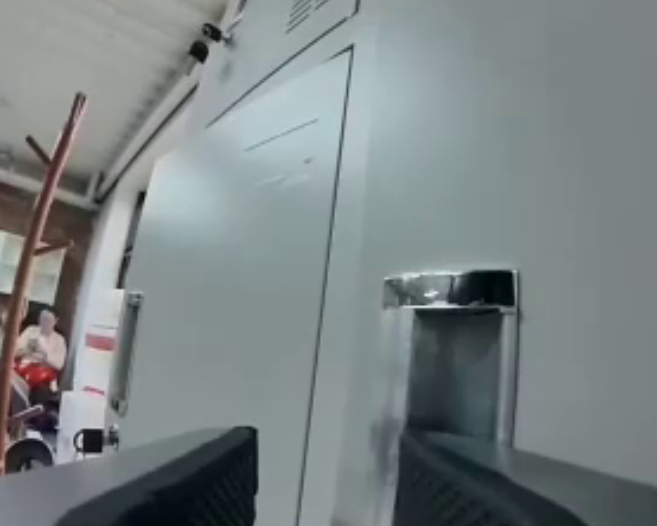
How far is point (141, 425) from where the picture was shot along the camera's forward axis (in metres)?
0.254

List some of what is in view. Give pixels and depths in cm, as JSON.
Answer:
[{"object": "recessed handle", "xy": [454, 356], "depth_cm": 10.0}]

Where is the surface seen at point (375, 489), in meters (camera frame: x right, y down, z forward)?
(0.015, 0.074, 0.106)

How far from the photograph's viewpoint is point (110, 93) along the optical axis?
2490 millimetres

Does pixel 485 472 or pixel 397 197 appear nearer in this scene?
pixel 485 472

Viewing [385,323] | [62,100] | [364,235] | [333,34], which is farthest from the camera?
[62,100]

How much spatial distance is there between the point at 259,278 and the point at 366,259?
7.7cm

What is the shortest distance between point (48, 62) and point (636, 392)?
10.992 feet

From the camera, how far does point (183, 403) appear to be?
0.218 metres

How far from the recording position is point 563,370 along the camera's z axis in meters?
0.080

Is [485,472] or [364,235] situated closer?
[485,472]

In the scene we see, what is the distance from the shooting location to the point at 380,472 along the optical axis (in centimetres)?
10.7

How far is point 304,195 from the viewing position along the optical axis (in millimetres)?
185

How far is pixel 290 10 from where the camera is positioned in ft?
0.927

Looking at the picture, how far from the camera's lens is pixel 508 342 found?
0.090 metres

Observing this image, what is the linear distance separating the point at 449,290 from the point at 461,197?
1.27 inches

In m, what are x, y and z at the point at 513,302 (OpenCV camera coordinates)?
(0.050, 0.011, 0.091)

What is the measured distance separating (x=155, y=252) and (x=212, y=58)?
29.5 centimetres
